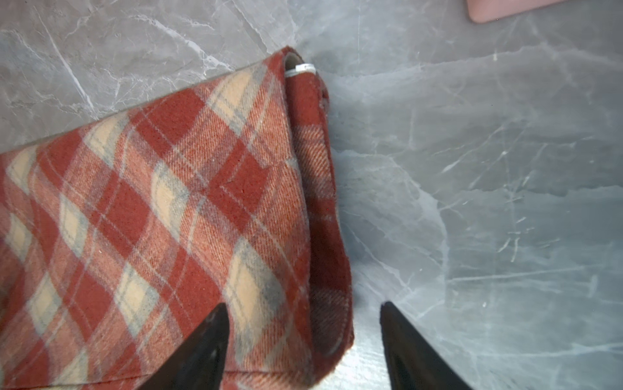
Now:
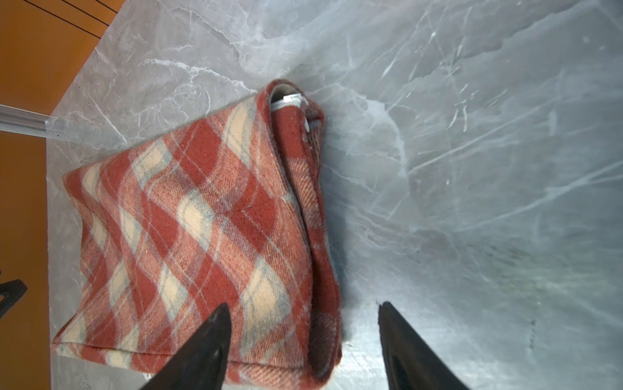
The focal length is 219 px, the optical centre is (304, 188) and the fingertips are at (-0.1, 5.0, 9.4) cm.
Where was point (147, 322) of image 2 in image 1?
[100, 344]
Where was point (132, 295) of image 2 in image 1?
[70, 315]
